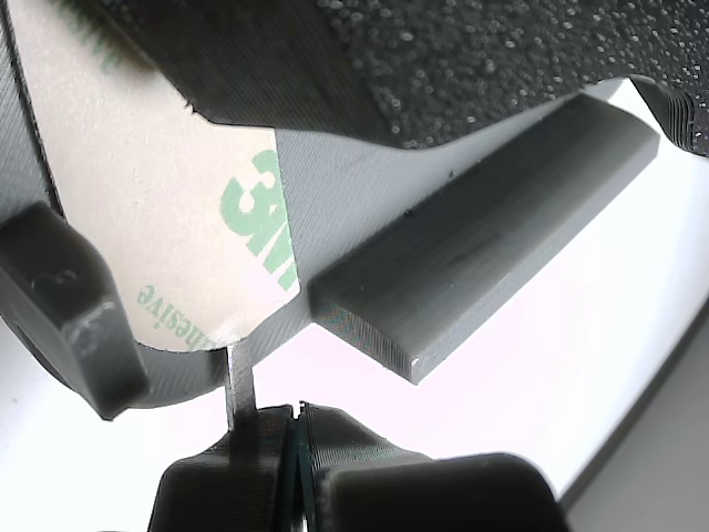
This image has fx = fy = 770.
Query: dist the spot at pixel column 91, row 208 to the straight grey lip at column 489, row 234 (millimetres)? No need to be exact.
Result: 70
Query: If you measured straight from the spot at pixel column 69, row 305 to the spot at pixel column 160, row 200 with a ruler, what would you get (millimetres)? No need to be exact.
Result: 30
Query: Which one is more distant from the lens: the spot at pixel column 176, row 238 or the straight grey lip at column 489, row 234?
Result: straight grey lip at column 489, row 234
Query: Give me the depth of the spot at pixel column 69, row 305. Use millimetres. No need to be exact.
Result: 61
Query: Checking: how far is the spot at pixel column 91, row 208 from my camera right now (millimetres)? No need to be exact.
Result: 81
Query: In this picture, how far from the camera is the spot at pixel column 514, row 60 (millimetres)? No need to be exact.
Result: 60
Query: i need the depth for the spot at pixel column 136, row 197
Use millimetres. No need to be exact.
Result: 86
